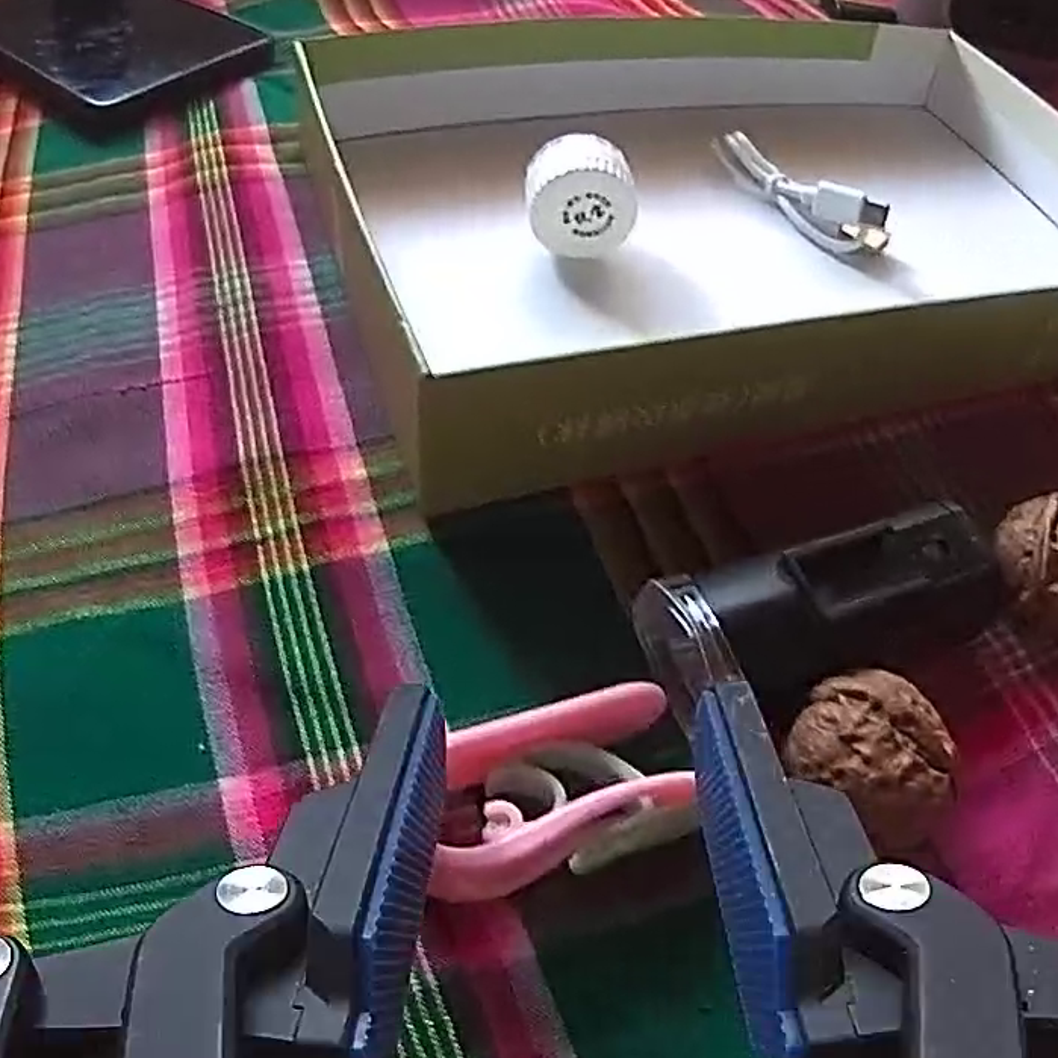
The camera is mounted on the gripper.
Input: How far off is the white round cap at (580,186) from the black tablet at (100,50) in cm?
Output: 19.7 cm
Input: How wide is the white round cap at (580,186), so I know how far to open the claw in cm?
Output: 2.7 cm
